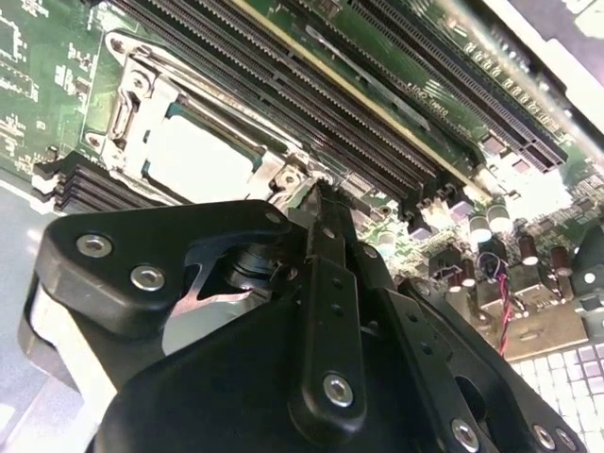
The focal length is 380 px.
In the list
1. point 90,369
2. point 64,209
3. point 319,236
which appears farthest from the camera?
point 64,209

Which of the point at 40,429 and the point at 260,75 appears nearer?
the point at 260,75

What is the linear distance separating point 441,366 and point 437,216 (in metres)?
0.076

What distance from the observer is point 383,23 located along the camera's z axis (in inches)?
4.13

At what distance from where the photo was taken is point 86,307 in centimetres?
6.7

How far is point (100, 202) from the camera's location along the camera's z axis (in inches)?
8.06

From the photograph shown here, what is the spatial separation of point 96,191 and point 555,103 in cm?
20.6

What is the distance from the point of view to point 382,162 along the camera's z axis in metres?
0.146

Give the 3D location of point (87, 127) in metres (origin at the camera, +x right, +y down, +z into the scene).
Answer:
(-0.098, -0.045, 0.171)

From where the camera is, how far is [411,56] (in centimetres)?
11.0

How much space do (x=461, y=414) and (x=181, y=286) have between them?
5.7cm

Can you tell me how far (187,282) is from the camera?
9.3cm

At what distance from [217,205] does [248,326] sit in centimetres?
4.2

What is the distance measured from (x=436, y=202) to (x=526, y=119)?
4.1cm

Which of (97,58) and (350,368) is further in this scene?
(97,58)

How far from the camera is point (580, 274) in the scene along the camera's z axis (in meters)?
0.158

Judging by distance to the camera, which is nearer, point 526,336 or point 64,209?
point 526,336

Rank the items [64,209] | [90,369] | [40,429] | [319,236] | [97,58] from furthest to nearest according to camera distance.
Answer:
[64,209] → [40,429] → [97,58] → [319,236] → [90,369]

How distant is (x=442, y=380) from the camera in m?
0.074

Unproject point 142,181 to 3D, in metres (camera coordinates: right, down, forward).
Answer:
(-0.078, -0.021, 0.184)

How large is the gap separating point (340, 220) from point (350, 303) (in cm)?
5.7

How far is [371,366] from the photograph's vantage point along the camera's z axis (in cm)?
8.0

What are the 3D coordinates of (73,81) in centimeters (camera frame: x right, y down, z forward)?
(-9.4, -6.0, 15.4)
